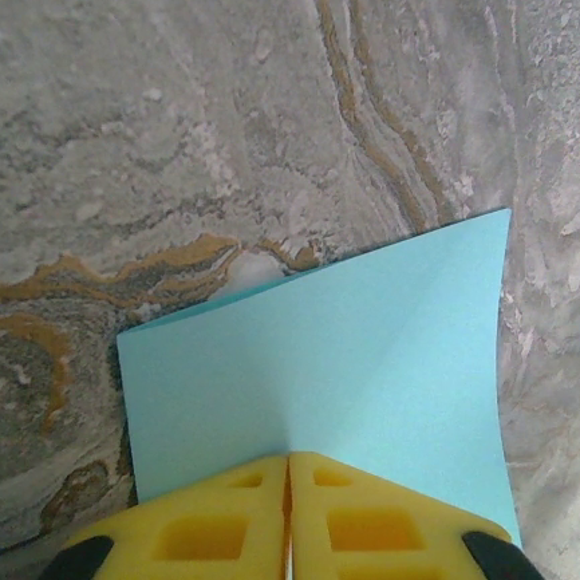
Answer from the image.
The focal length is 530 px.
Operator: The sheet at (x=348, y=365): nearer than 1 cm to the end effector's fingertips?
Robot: No
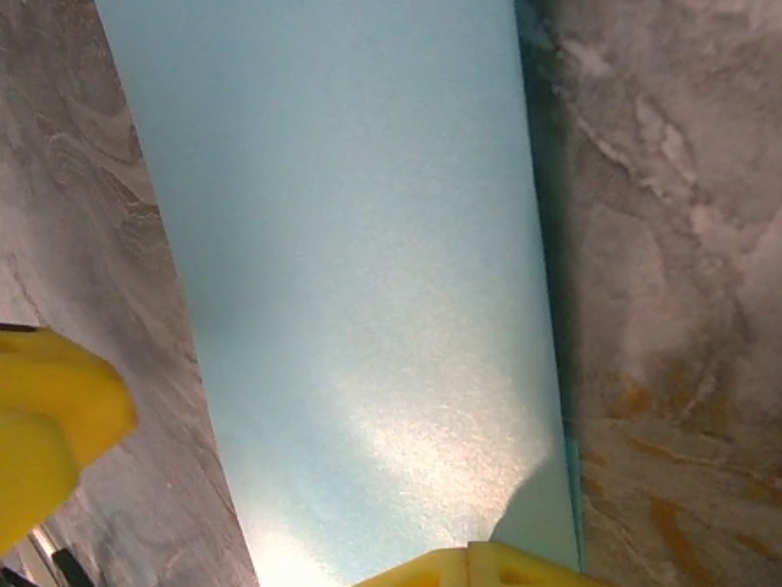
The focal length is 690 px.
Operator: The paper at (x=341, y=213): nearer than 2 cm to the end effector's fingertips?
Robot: No
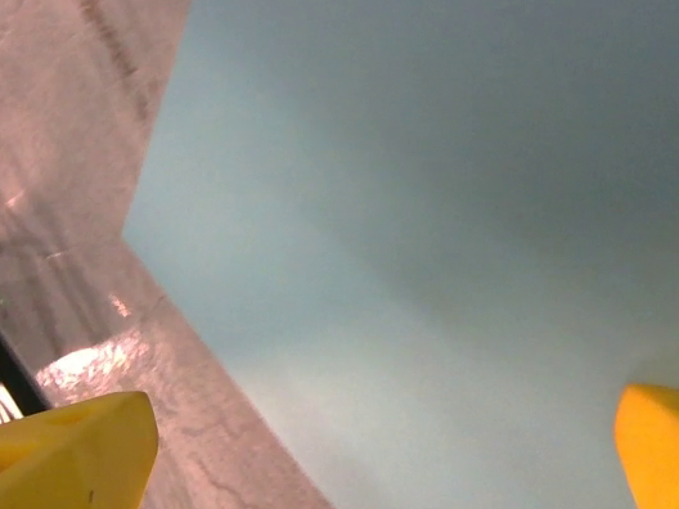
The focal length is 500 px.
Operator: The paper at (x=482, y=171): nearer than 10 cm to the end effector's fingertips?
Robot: Yes
